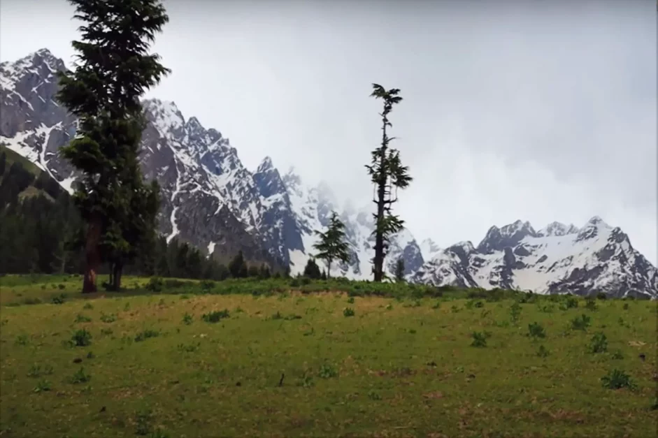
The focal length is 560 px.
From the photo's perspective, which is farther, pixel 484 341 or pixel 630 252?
pixel 630 252

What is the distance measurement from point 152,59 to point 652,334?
26071 mm

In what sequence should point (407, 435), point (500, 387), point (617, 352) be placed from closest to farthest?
point (407, 435) → point (500, 387) → point (617, 352)

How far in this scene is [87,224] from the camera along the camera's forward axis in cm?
3344

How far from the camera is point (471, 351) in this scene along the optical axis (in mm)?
15109

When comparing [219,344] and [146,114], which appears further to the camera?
[146,114]

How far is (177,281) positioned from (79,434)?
26.7 metres

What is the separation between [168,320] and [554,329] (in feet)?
43.2

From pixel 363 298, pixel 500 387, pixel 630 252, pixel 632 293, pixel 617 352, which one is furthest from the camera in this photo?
pixel 632 293

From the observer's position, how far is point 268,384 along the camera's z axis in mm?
12875

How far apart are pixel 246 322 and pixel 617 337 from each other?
38.5 ft

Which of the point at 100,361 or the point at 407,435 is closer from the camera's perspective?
the point at 407,435

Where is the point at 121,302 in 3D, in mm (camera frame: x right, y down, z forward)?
(-8973, 3626, 24016)

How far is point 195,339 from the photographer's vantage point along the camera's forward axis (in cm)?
1706

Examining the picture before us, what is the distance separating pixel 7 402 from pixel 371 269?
3138cm

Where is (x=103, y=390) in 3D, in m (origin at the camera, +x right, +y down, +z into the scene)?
(-5.21, 3.96, 12.86)

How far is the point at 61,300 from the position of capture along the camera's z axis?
25.1 meters

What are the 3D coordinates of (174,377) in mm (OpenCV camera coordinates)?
(-3766, 3869, 13547)

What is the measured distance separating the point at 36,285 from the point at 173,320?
17748 mm

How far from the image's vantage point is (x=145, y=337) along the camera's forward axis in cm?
1738

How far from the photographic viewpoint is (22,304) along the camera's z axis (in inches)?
976

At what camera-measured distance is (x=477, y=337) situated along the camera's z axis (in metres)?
15.8

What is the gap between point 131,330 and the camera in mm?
18594
